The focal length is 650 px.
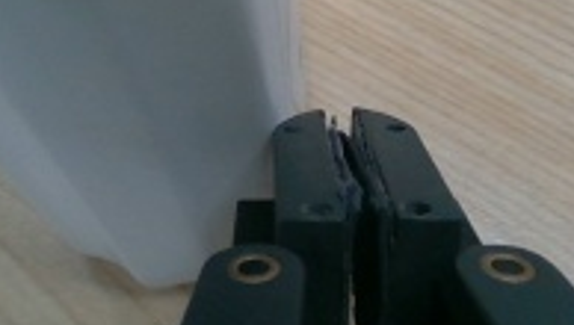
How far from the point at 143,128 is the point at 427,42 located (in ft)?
0.264

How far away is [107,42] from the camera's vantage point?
0.076 metres

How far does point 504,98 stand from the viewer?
0.133 metres

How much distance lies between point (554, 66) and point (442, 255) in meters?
0.079

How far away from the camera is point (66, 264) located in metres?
0.125

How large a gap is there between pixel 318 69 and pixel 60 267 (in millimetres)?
66

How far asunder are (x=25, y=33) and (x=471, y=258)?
0.056m

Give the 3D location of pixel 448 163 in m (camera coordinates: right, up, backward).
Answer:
(0.032, 0.000, -0.128)

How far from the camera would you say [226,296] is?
0.066 meters

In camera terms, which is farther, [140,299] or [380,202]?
[140,299]

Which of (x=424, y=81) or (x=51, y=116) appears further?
(x=424, y=81)

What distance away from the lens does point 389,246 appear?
7.5cm

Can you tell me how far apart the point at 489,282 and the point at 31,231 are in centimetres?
9.4

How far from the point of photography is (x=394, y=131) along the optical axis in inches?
3.67

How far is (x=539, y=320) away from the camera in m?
0.062

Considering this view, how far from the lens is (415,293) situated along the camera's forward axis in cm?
7.6

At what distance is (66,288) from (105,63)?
0.060 metres

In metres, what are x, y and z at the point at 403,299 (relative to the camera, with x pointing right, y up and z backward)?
(0.014, -0.016, -0.076)

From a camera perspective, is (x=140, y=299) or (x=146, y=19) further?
(x=140, y=299)

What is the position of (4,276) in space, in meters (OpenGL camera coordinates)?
(-0.054, -0.022, -0.125)

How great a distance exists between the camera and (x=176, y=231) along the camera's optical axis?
0.091 m
